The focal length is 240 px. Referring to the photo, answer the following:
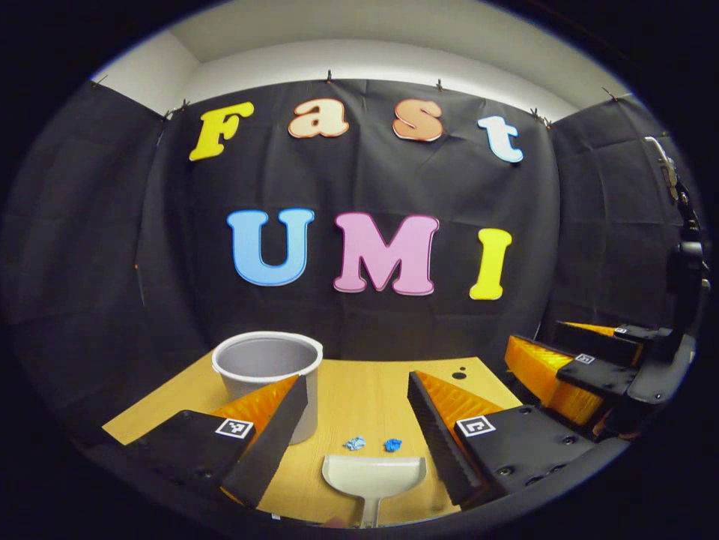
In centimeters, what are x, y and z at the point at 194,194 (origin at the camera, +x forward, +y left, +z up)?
(74.5, 65.3, 34.4)

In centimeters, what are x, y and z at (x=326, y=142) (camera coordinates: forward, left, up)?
(73.1, 11.5, 51.3)

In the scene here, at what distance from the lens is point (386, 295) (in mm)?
789

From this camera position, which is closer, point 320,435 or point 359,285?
point 320,435

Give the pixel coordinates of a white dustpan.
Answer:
(372, 476)

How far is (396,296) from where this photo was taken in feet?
2.587

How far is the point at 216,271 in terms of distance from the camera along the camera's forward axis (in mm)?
774

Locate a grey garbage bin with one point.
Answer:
(267, 368)

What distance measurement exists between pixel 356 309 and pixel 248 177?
65.8cm

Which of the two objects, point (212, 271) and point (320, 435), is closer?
point (320, 435)

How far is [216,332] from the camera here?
2.647 ft

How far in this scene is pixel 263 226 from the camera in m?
0.754

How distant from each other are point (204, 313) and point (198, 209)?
468mm

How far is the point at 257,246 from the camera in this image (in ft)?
2.480

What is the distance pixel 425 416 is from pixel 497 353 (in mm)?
953

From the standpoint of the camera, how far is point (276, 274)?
76.5cm

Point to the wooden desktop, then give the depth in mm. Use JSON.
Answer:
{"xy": [362, 390], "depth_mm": 612}

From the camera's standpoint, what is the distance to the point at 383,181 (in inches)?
29.56

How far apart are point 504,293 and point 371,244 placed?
0.550m
